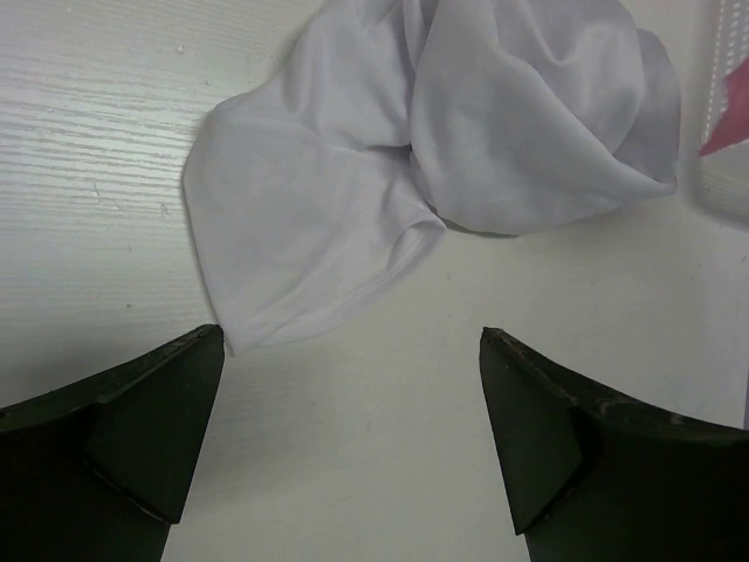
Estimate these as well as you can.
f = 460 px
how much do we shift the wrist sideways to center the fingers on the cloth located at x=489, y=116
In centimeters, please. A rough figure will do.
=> About 7 cm right.
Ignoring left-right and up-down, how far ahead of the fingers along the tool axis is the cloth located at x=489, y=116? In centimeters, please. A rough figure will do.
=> 16 cm along the approach axis.
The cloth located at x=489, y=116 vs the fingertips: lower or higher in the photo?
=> The cloth located at x=489, y=116 is higher in the photo.
